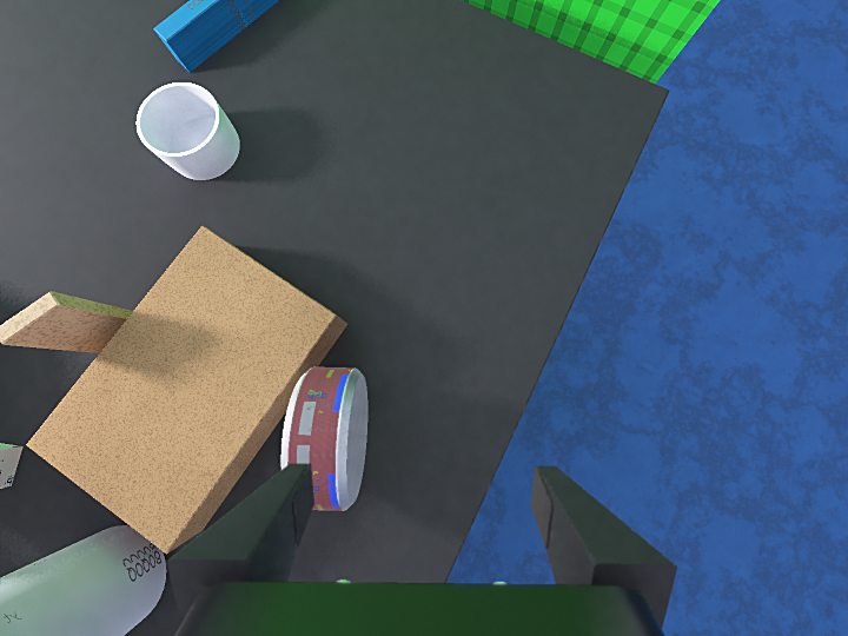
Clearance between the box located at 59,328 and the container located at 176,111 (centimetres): 11.5 cm
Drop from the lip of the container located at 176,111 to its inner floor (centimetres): 3.4 cm
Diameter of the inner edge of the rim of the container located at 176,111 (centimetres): 5.6 cm
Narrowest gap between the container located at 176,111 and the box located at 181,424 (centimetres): 5.9 cm
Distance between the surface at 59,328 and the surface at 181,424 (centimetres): 9.3 cm
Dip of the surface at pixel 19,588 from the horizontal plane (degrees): 90 deg
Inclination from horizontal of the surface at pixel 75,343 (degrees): 90 deg
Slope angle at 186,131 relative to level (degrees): 1 deg
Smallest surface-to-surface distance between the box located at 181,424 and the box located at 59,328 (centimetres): 0.9 cm
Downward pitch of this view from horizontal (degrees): 81 deg
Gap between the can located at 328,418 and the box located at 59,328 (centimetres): 13.9 cm
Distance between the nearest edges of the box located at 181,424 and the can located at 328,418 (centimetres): 0.8 cm
